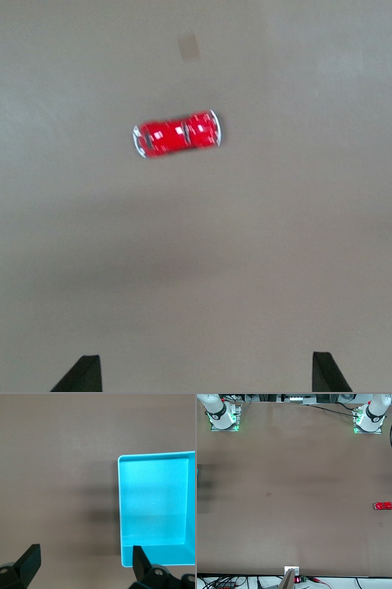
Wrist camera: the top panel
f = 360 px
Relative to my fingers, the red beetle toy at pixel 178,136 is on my left.
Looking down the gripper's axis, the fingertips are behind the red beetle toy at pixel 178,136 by 326 mm.
